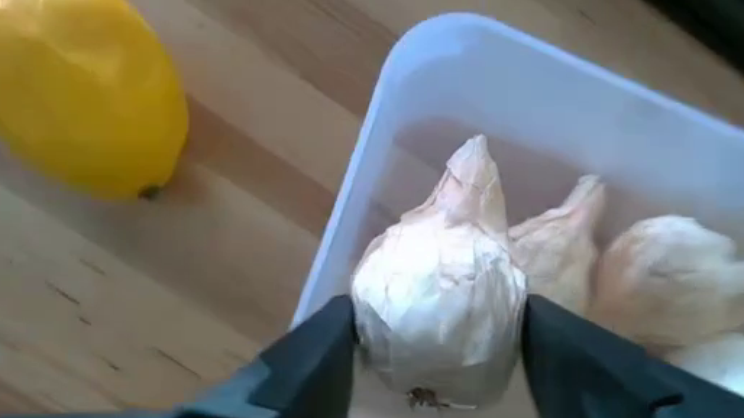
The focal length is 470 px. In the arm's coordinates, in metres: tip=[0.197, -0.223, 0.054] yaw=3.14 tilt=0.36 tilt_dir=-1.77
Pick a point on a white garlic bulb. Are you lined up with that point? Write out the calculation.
White garlic bulb: at (439, 300)
Where the gripper would land: (446, 315)
Error right in the image ~ -0.005 m
Error up in the image ~ 0.007 m
Image right, in the arm's axes = (cos(yaw), sin(yaw)) = (cos(3.14), sin(3.14)) = (-1.000, 0.002)
Image up, in the arm's axes = (-sin(yaw), cos(yaw)) = (-0.002, -1.000)
Move = error right * image right + error up * image up = -0.005 * (-1.000, 0.002) + 0.007 * (-0.002, -1.000) = (0.005, -0.007) m
Target = tip + move = (0.197, -0.223) + (0.005, -0.007) = (0.202, -0.230) m
Distance to move = sqrt(0.005**2 + (-0.007)**2) = 0.009 m
Lined up (within 0.02 m)? 0.009 < 0.02, so yes
